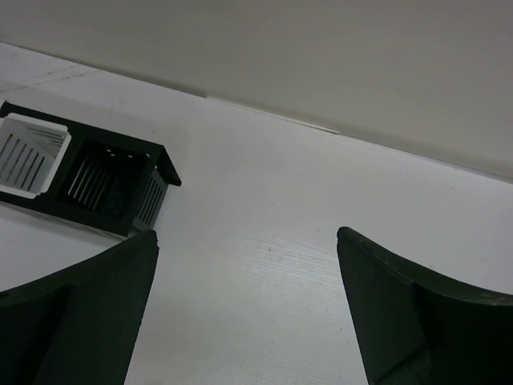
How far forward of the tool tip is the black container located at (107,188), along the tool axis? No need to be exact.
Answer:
approx. 20 centimetres
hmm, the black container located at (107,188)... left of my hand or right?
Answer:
left
